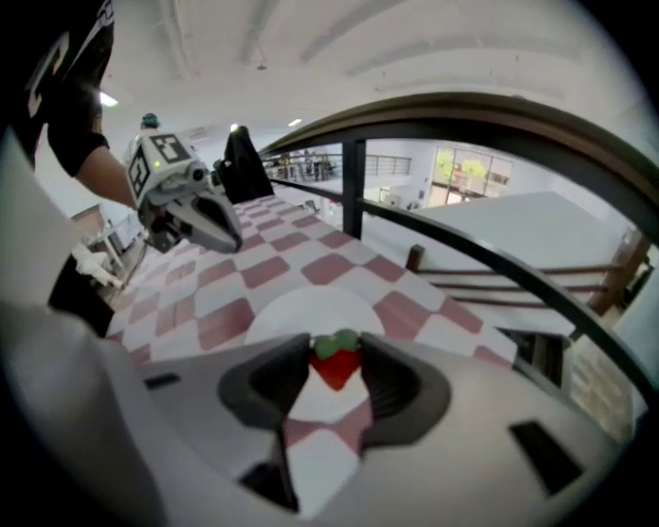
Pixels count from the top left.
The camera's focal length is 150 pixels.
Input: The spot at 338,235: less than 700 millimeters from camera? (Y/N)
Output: Y
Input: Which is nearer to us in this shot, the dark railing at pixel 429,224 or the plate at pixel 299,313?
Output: plate
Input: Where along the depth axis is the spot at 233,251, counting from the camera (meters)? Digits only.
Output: 0.175
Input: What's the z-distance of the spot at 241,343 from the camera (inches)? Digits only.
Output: 6.3
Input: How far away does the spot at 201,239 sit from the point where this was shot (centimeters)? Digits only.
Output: 15.4
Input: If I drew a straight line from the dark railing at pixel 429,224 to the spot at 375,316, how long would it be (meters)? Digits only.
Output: 0.210
